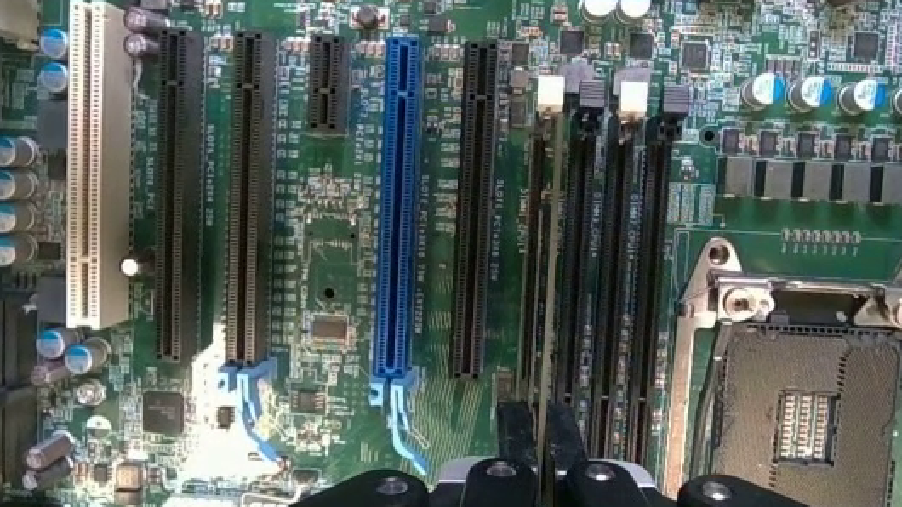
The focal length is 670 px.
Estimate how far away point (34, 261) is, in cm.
18.8
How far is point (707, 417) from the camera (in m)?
0.186
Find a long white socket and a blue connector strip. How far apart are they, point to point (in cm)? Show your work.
Long white socket: pixel (94, 162), depth ~ 17.2 cm
Blue connector strip: pixel (392, 213), depth ~ 17.7 cm
Offset across the image ~ 7.8 cm
Depth offset = 17.7 - 17.2 = 0.5 cm
Total distance = sqrt(offset across the image**2 + depth offset**2) = sqrt(7.8**2 + 0.5**2) = 7.8 cm
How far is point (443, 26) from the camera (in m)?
0.180
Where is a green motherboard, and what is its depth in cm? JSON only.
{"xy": [336, 256], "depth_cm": 18.7}
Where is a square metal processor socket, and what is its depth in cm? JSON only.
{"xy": [812, 409], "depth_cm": 18.5}
